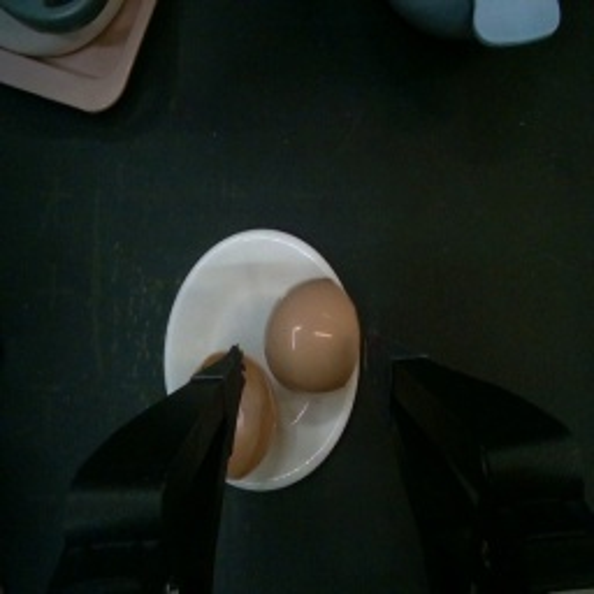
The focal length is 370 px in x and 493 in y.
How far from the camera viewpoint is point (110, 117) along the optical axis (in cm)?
22.2

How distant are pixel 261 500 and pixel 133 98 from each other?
0.195 meters

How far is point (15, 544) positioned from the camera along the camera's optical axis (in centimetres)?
20.3

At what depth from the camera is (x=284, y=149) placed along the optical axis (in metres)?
0.217

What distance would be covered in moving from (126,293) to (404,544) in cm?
19.1

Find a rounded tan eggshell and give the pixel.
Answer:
[314, 332]

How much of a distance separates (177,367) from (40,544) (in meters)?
0.108

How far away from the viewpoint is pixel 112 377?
0.687 ft

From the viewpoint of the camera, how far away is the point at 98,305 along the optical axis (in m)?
0.213

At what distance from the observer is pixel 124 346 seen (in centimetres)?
21.1

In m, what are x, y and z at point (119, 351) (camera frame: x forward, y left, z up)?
(0.210, 0.104, -0.023)

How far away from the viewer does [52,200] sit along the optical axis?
0.218 m

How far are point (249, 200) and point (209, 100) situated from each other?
0.176 feet

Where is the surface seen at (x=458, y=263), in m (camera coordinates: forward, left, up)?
(0.210, -0.093, 0.016)

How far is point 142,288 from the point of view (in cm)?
21.3

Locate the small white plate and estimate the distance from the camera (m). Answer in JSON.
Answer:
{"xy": [223, 309], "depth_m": 0.204}
